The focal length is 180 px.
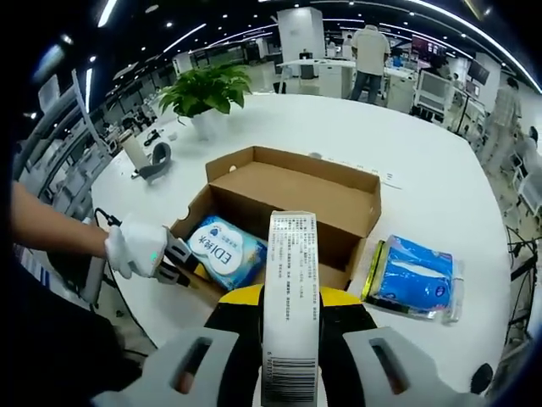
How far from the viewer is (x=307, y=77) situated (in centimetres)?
363.7

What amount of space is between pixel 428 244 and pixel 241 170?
1.413 ft

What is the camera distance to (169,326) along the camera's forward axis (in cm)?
23.1

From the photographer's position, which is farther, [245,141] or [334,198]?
[245,141]

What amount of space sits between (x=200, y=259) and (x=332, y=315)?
25.3 centimetres

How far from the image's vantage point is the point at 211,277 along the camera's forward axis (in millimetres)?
274

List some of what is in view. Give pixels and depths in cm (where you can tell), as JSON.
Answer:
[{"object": "tabletop", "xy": [440, 170]}, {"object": "blue soft packet", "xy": [415, 275], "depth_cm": 19.2}]

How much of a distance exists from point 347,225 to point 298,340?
0.192m

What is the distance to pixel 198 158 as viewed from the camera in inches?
22.20

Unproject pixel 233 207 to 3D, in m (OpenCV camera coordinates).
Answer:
(-0.097, 0.000, 0.325)

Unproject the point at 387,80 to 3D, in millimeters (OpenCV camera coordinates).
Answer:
(1596, -1970, 1921)

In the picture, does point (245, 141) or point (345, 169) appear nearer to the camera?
point (345, 169)

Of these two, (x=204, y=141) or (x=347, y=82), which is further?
(x=347, y=82)

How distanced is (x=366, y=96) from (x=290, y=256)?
9.898 feet

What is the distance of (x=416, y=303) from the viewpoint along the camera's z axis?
18.0 cm

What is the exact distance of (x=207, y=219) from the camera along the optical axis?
320 millimetres

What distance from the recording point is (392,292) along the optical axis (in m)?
0.193

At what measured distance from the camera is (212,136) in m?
0.644
